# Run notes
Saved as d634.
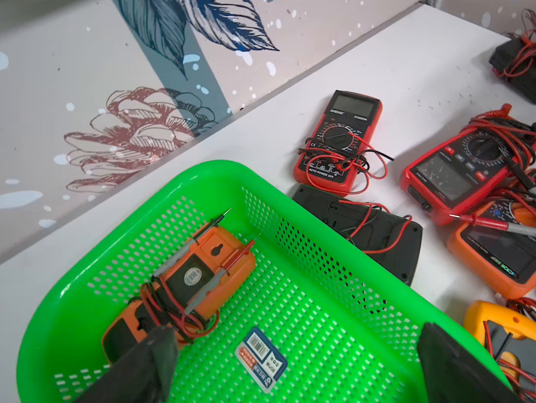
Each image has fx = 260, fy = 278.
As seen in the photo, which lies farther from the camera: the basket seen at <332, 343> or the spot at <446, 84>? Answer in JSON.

{"result": "spot at <446, 84>"}

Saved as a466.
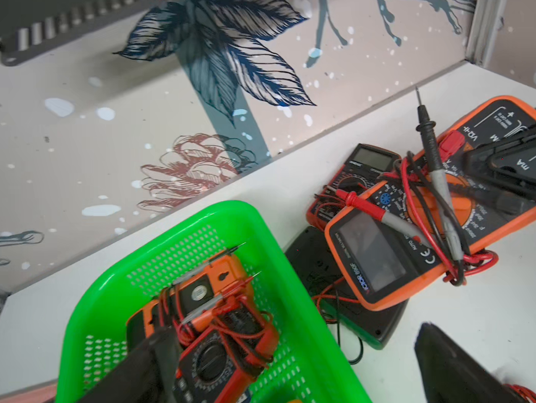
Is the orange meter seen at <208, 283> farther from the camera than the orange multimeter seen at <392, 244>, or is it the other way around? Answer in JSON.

{"result": "orange meter"}

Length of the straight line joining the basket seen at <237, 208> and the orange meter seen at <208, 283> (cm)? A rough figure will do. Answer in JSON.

{"result_cm": 11}

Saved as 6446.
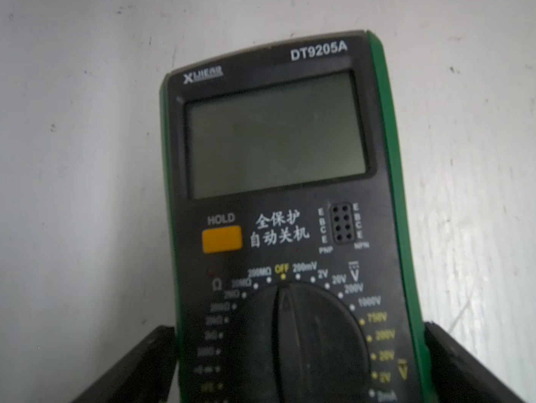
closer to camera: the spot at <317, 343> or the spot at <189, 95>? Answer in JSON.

{"result": "spot at <317, 343>"}

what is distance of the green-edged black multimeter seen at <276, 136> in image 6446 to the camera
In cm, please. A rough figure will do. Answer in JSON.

{"result_cm": 9}

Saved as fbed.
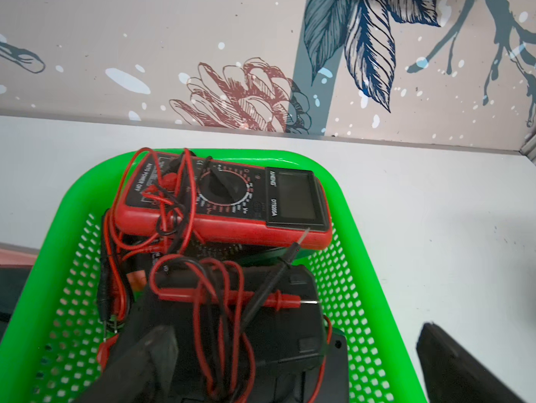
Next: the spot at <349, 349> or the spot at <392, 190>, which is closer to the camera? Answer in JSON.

{"result": "spot at <349, 349>"}

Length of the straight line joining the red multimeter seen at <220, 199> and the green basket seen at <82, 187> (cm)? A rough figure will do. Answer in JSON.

{"result_cm": 13}

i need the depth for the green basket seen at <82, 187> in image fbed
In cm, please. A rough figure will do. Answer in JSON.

{"result_cm": 26}

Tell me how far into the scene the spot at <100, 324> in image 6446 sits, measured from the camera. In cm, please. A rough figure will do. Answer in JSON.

{"result_cm": 13}

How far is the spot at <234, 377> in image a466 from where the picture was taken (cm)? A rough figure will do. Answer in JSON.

{"result_cm": 29}

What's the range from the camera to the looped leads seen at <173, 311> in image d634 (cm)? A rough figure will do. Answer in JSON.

{"result_cm": 29}

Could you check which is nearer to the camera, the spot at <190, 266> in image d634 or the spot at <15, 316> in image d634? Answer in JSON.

{"result": "spot at <190, 266> in image d634"}

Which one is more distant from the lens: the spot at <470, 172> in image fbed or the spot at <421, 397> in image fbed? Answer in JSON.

{"result": "spot at <470, 172> in image fbed"}

